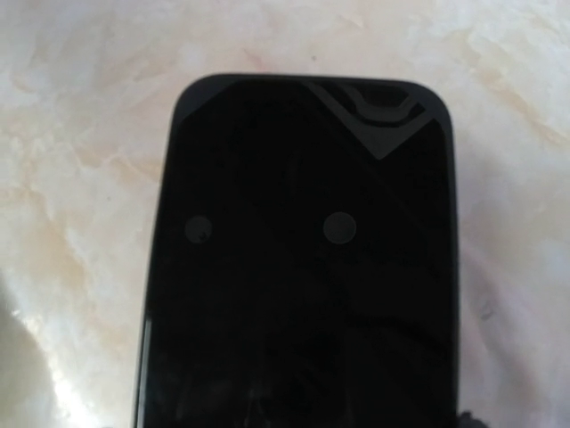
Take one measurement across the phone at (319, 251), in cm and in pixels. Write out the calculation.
Actual span ≈ 6.9 cm
Opposite edges: (151, 251), (457, 251)
Span in pixels = 457 - 151 = 306 px
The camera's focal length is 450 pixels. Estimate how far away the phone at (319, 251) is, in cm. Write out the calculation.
Depth = focal length * actual span / span in pixels = 450 * 6.9 / 306 = 10.1 cm
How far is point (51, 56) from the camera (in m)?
0.196
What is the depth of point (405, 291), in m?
0.097
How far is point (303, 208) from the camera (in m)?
0.102
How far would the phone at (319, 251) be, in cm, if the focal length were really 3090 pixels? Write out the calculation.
Depth = focal length * actual span / span in pixels = 3090 * 6.9 / 306 = 69.7 cm
